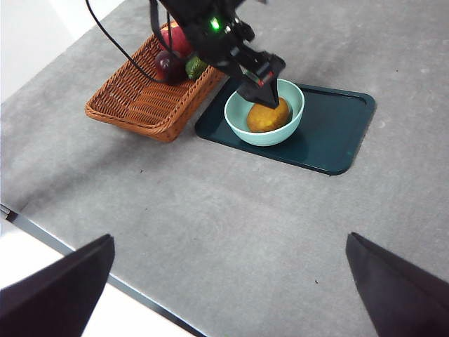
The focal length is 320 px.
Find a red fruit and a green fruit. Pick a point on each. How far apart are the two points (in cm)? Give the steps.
Red fruit: pixel (170, 70), depth: about 59.4 cm
Green fruit: pixel (195, 66), depth: about 57.9 cm
Difference in the image plane: about 4.8 cm
Depth difference = 59.4 - 57.9 = 1.5 cm
Straight-line distance = sqrt(difference in the image plane^2 + depth difference^2) = sqrt(4.8^2 + 1.5^2) = 5.0 cm
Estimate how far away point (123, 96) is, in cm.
61.3
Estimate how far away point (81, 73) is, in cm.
75.5
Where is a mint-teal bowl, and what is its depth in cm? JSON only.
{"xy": [237, 108], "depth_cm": 50.5}
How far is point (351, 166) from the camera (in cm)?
44.4
